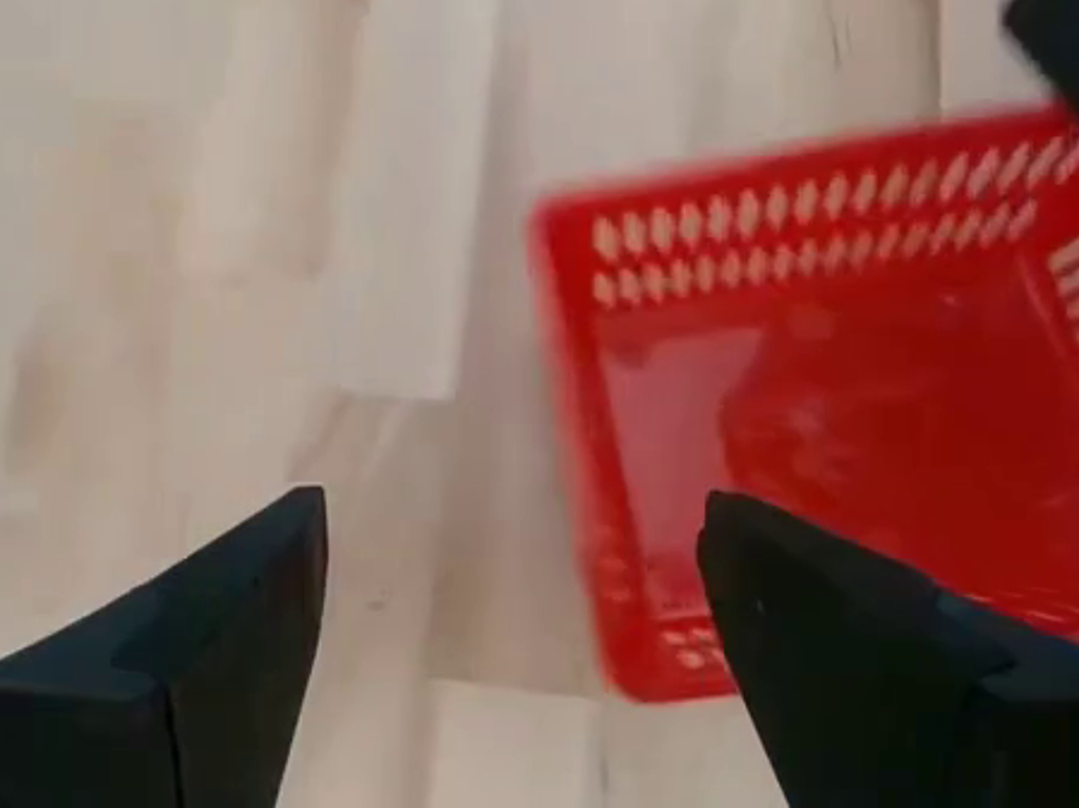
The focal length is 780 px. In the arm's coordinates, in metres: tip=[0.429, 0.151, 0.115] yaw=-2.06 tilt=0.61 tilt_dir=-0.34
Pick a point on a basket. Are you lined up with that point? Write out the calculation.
Basket: pixel (866, 401)
Going straight down, the gripper lands at: (526, 546)
Error right in the image ~ 0.098 m
Error up in the image ~ 0.041 m
Image right, in the arm's axes = (cos(yaw), sin(yaw)) = (cos(-2.06), sin(-2.06)) = (-0.470, -0.883)
Image up, in the arm's axes = (-sin(yaw), cos(yaw)) = (0.883, -0.470)
Move = error right * image right + error up * image up = 0.098 * (-0.470, -0.883) + 0.041 * (0.883, -0.470) = (-0.010, -0.106) m
Target = tip + move = (0.429, 0.151) + (-0.010, -0.106) = (0.419, 0.045) m
Distance to move = sqrt((-0.010)**2 + (-0.106)**2) = 0.106 m
Lined up (within 0.02 m)? 0.106 >= 0.02, so no
